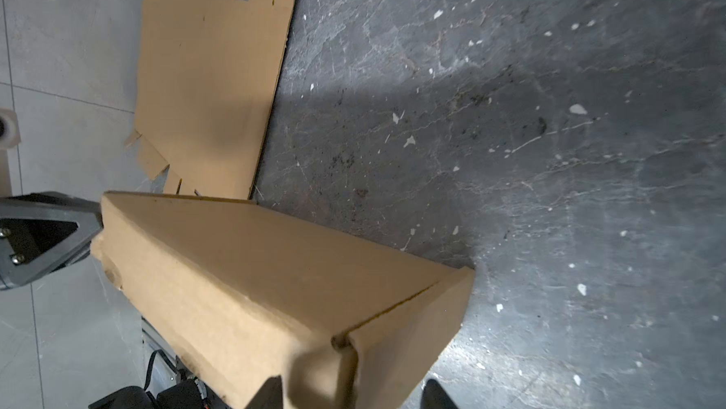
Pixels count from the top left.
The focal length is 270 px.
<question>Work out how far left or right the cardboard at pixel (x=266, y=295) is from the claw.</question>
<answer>For the fingers to line up with the cardboard at pixel (x=266, y=295), the hand should shift 35 mm to the left.</answer>
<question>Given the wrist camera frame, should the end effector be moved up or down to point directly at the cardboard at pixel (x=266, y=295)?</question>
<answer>In this camera frame, the fingers aim at the cardboard at pixel (x=266, y=295) once they move up.</answer>
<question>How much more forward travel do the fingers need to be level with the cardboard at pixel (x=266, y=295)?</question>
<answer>Projected onto the approach axis, the distance from the fingertips to the cardboard at pixel (x=266, y=295) comes to 35 mm.</answer>
